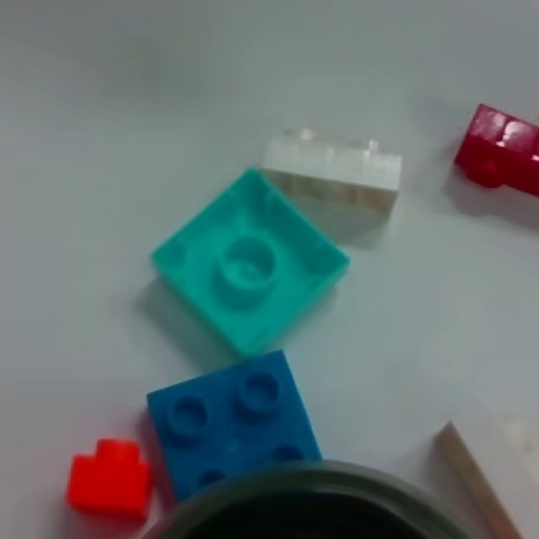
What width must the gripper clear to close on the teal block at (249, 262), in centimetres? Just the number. 3.1
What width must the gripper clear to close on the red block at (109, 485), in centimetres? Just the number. 1.6
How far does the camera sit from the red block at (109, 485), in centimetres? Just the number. 20.0
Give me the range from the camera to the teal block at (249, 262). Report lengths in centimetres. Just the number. 22.2
